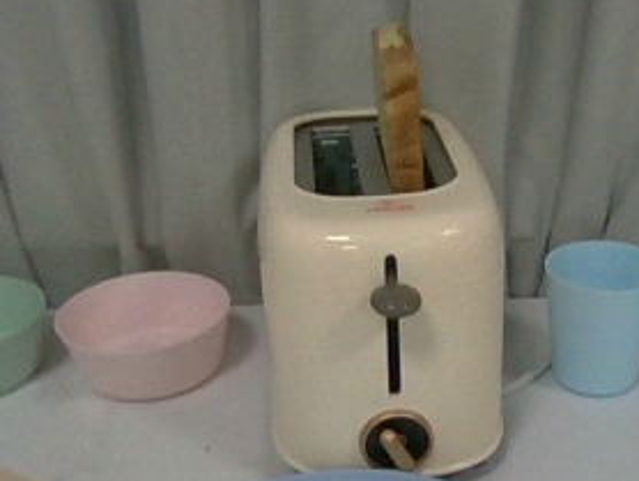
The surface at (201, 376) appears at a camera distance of 61.1 cm.
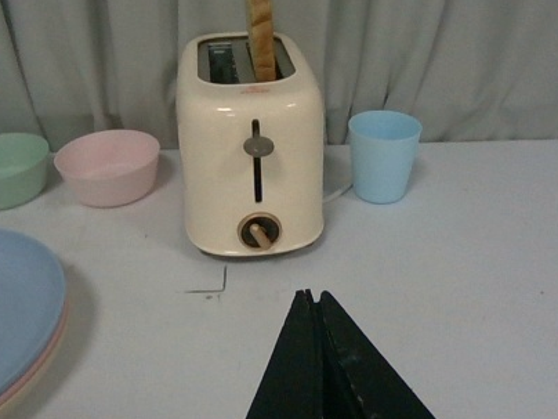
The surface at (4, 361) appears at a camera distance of 40.7 cm.
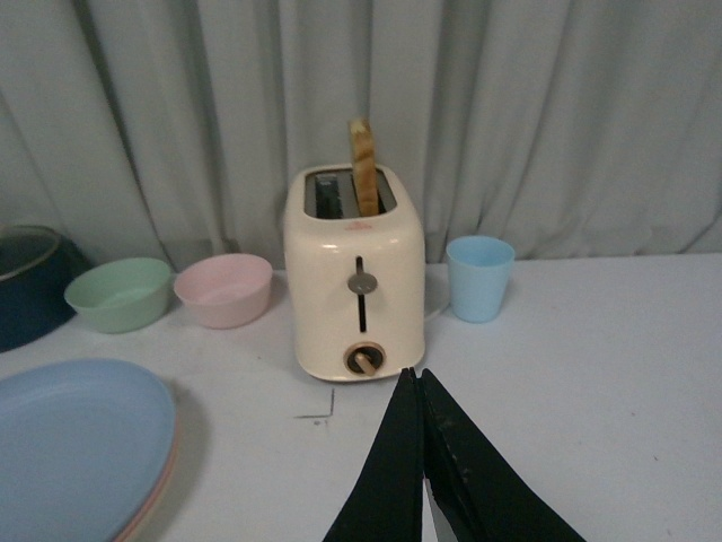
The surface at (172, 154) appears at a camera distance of 52.9 cm.
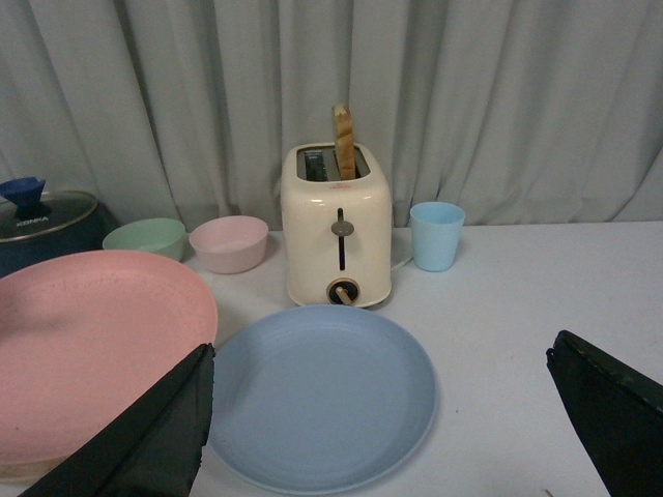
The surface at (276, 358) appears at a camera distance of 44.7 cm.
